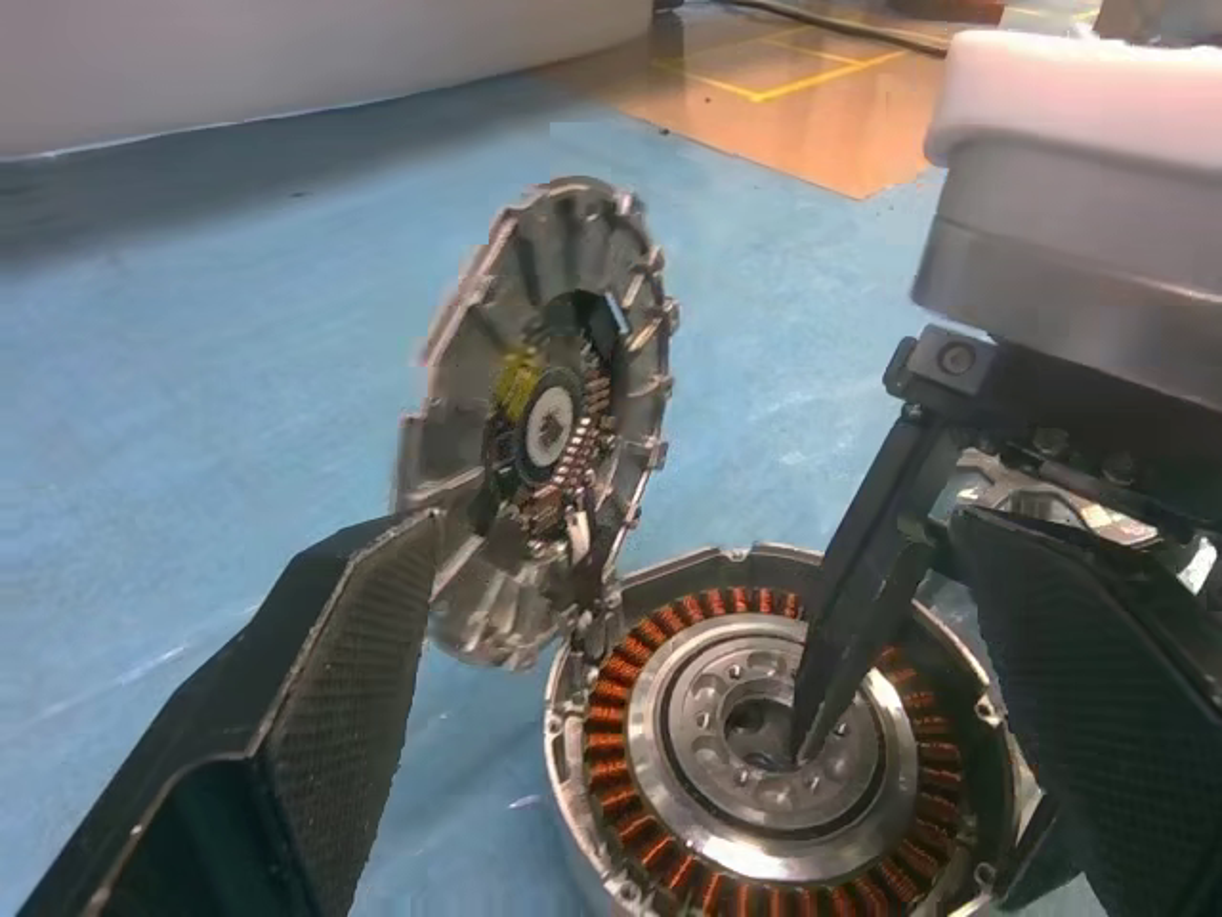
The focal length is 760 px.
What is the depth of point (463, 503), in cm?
12.1
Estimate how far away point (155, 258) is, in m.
0.374
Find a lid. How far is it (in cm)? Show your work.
Position in the image: (531, 447)
Edges: (468, 659), (608, 186)
Apparent size = √((608 - 468)² + (659 - 186)²) = 493 px
Real size ≈ 8.6 cm
Depth = focal length × real size / apparent size = 760 × 8.6 / 493 = 13.3 cm
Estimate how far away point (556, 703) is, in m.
0.155
